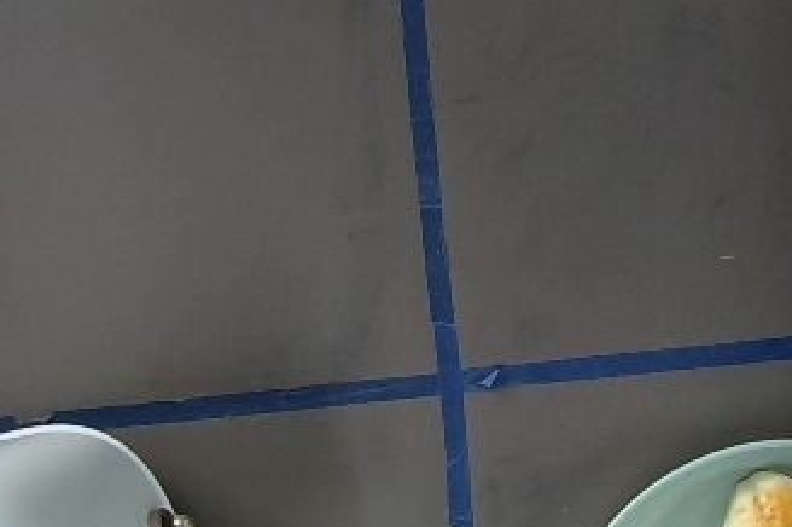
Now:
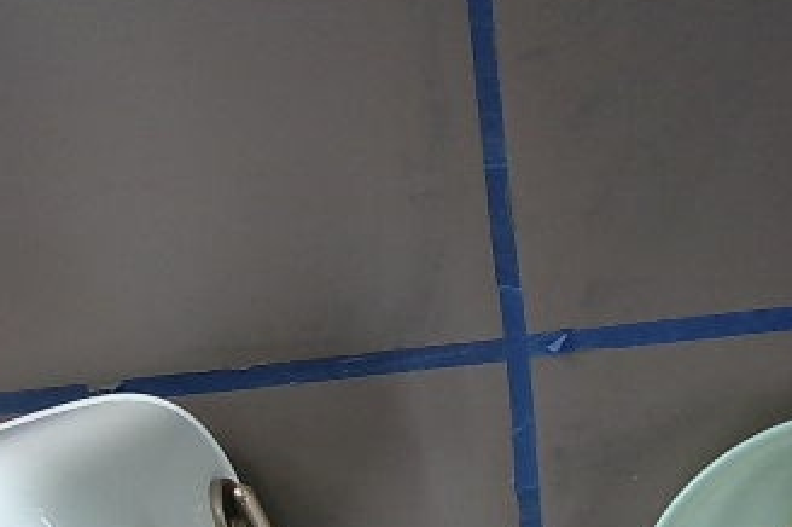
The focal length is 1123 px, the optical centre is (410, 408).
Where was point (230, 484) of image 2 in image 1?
[168, 515]
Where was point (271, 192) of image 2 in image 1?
[210, 226]
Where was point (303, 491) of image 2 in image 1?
[237, 525]
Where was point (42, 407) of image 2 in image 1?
out of view
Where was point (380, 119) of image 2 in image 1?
[320, 158]
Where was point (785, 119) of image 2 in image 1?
[704, 168]
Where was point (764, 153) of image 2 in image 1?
[685, 199]
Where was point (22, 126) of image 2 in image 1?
out of view
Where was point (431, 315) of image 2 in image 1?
[367, 350]
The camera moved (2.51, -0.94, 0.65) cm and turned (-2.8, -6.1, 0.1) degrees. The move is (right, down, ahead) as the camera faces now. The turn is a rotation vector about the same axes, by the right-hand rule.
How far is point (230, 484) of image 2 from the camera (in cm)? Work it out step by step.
In image 1: (168, 515)
Lens distortion: small
Without the rotation = (168, 515) rotated by (2.8, 6.1, -0.1) degrees = (292, 459)
Shift in x = 292 − 230 = 62 px
Pixels from centre = 292 − 410 = -118 px
Depth = (focal length × move right − pixels from centre × move ahead) ÷ shift = (1123 × 2.51 − (-118) × 0.65) ÷ 62 = (2818.73 − (-76.7)) ÷ 62 = 2895.43 ÷ 62 = 46.7 cm
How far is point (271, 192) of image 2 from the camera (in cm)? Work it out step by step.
In image 1: (210, 226)
Lens distortion: small
Without the rotation = (210, 226) rotated by (2.8, 6.1, -0.1) degrees = (330, 172)
Shift in x = 330 − 271 = 59 px
Pixels from centre = 330 − 410 = -80 px
Depth = (focal length × move right − pixels from centre × move ahead) ÷ shift = (1123 × 2.51 − (-80) × 0.65) ÷ 59 = (2818.73 − (-52)) ÷ 59 = 2870.73 ÷ 59 = 48.7 cm
